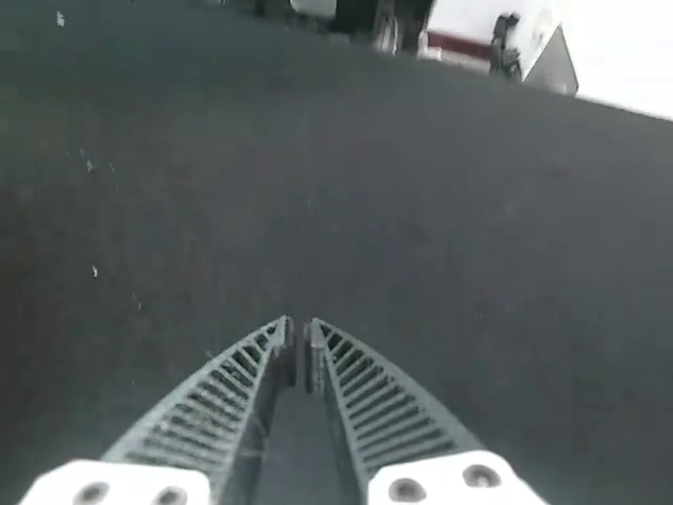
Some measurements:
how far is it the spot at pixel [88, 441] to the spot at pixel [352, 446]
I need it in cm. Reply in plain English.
Roughly 19.8 centimetres in a straight line.
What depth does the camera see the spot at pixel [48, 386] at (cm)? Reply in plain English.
Depth: 24.0 centimetres.
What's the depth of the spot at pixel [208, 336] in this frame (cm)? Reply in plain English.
About 26.3 centimetres from the camera.
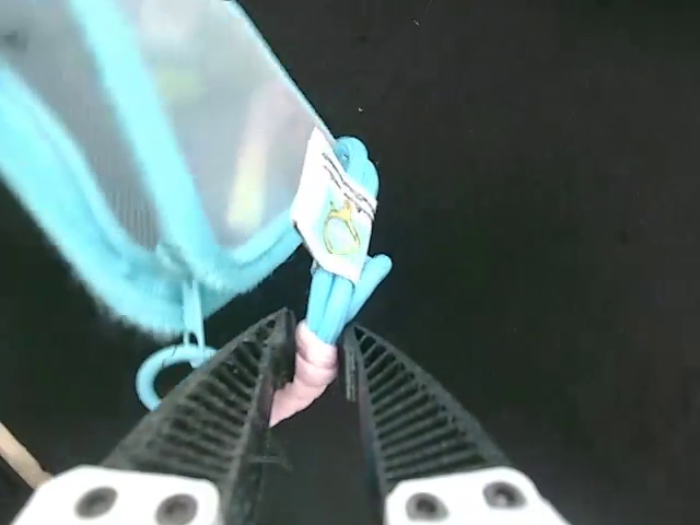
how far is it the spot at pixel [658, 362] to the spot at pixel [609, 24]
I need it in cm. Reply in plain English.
Roughly 23.4 centimetres in a straight line.
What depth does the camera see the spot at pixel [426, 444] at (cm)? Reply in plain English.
Depth: 9.2 centimetres.
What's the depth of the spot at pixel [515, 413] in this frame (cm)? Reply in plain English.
About 31.3 centimetres from the camera.
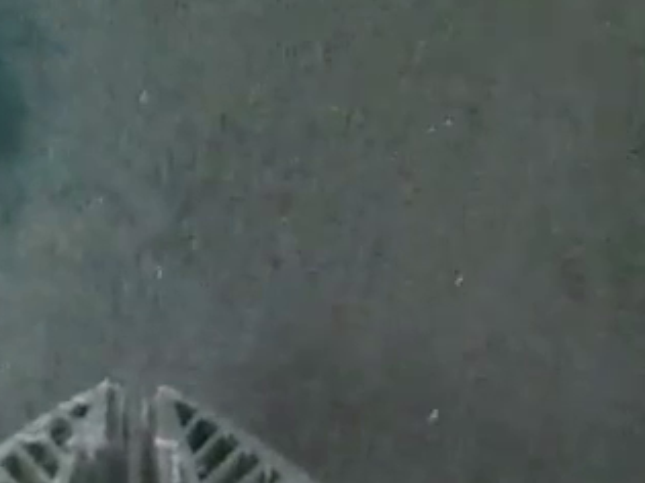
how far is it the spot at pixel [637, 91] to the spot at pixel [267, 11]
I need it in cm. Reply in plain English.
Roughly 8.1 centimetres in a straight line.
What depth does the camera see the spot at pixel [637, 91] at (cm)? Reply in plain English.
Depth: 20.9 centimetres.
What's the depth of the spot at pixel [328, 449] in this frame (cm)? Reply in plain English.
About 17.9 centimetres from the camera.
